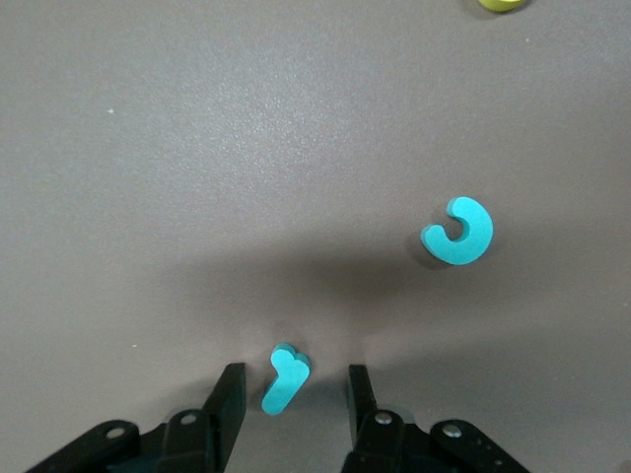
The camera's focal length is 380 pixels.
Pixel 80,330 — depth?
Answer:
6.0 inches
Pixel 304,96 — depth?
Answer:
5.6 inches
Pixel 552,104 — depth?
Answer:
5.6 inches
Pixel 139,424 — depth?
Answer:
6.1 inches
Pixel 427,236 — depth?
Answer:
5.6 inches
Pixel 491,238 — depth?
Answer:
5.8 inches
